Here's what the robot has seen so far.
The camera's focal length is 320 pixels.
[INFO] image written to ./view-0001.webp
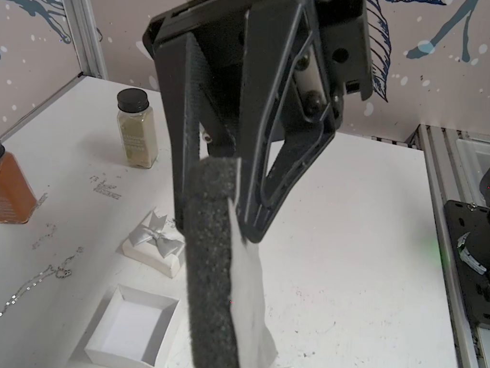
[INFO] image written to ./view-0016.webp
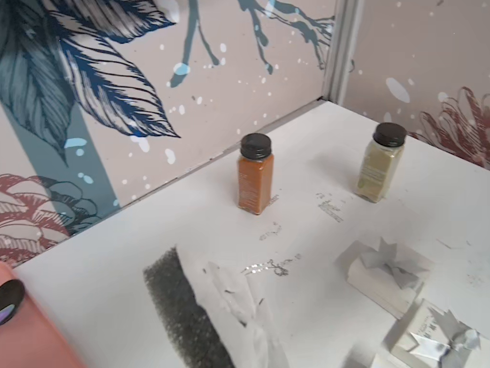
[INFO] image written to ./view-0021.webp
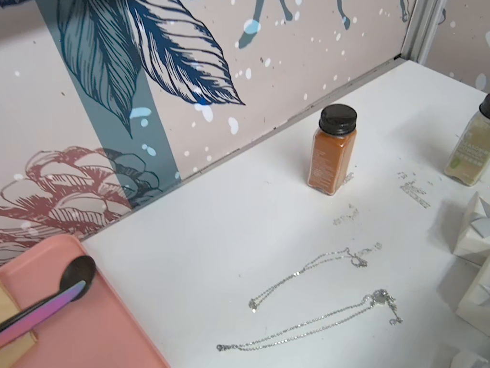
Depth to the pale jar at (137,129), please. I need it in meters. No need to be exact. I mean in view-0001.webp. Approx. 0.47 m
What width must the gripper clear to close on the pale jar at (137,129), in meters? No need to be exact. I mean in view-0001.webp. Approx. 0.05 m
